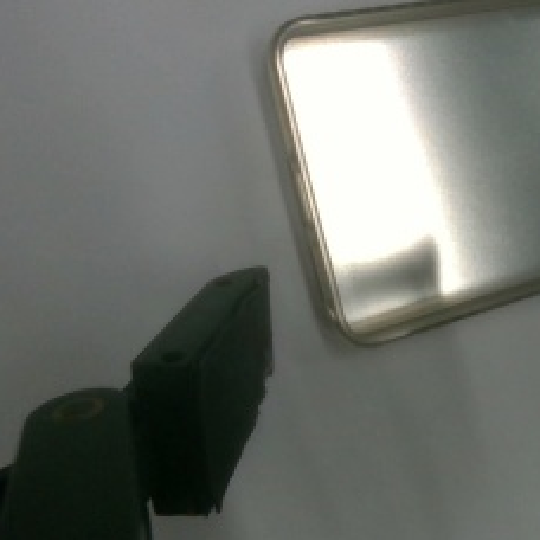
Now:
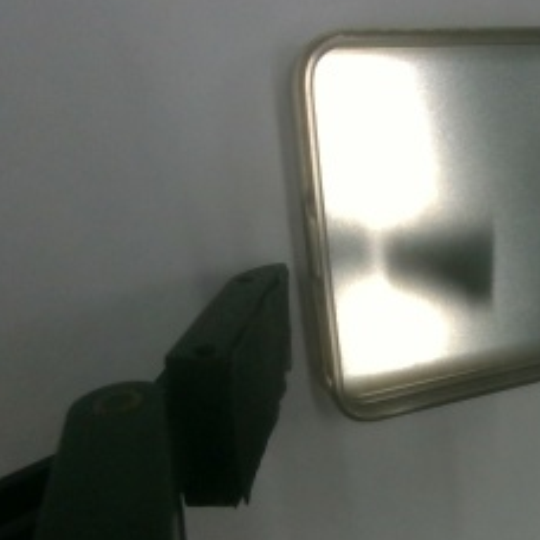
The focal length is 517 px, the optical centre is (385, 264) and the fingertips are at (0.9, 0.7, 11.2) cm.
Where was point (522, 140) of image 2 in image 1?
[471, 96]
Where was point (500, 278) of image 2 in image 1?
[472, 216]
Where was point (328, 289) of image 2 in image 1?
[320, 232]
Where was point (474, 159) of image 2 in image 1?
[432, 115]
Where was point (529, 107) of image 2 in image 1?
[473, 66]
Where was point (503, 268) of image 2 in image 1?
[473, 207]
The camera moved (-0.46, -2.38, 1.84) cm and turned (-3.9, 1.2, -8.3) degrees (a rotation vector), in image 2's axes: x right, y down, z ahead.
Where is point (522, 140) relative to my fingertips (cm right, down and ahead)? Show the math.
Match in image 1: (471, 96)
Lens distortion: small
Corrected for the turn = (471, 96) rotated by (3.9, -1.2, 8.3) degrees = (488, 71)
Parallax in y = 71 - 140 = -69 px
Pixels from centre = 71 - 264 = -193 px
Depth = (focal length * move down - pixels from centre * move ahead) / parallax = (517 * (-2.38) - (-193) * 1.84) / (-69) = (-1230.46 - (-355.12)) / (-69) = -875.34 / (-69) = 12.7 cm
Right of the camera = (x - centre x) * depth / focal length = (522 - 385) * 12.7 / 517 = 3.4 cm
Down from the camera = (y - centre y) * depth / focal length = (140 - 264) * 12.7 / 517 = -3.0 cm
Offset = (right, down, depth) - fingertips = (3.4, -3.0, 12.7) - (0.9, 0.7, 11.2) = (2.5, -3.7, 1.5) cm
Between the fingers? no
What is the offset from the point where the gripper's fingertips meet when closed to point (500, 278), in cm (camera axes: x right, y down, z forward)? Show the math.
Match in image 1: (472, 216)
Lens distortion: small
Corrected for the turn = (472, 216) rotated by (3.9, -1.2, 8.3) degrees = (470, 193)
Parallax in y = 193 - 278 = -85 px
Pixels from centre = 193 - 264 = -71 px
Depth = (focal length * move down - pixels from centre * move ahead) / parallax = (517 * (-2.38) - (-71) * 1.84) / (-85) = (-1230.46 - (-130.64)) / (-85) = -1099.82 / (-85) = 12.9 cm
Right of the camera = (x - centre x) * depth / focal length = (500 - 385) * 12.9 / 517 = 2.9 cm
Down from the camera = (y - centre y) * depth / focal length = (278 - 264) * 12.9 / 517 = 0.3 cm
Offset = (right, down, depth) - fingertips = (2.9, 0.3, 12.9) - (0.9, 0.7, 11.2) = (2.0, -0.4, 1.7) cm
Between the fingers? no
